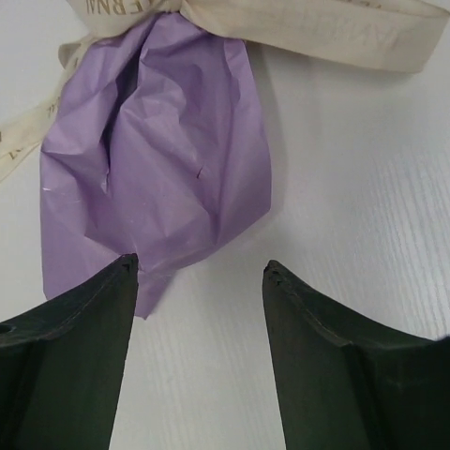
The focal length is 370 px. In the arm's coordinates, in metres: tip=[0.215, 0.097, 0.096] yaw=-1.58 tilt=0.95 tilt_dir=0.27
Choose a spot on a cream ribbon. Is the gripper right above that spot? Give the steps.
Cream ribbon: pixel (385, 35)
Spot straight below the gripper: (245, 257)
Error right in the image ≈ 0.075 m
Error up in the image ≈ 0.106 m
Image right, in the arm's axes = (cos(yaw), sin(yaw)) = (cos(-1.58), sin(-1.58)) = (-0.009, -1.000)
Image up, in the arm's axes = (-sin(yaw), cos(yaw)) = (1.000, -0.009)
Move = error right × image right + error up × image up = 0.075 × (-0.009, -1.000) + 0.106 × (1.000, -0.009) = (0.105, -0.076) m
Target = tip + move = (0.215, 0.097) + (0.105, -0.076) = (0.320, 0.021) m
Distance to move = √(0.105² + (-0.076)²) = 0.130 m
Lined up (within 0.02 m)? 0.130 ≥ 0.02, so no
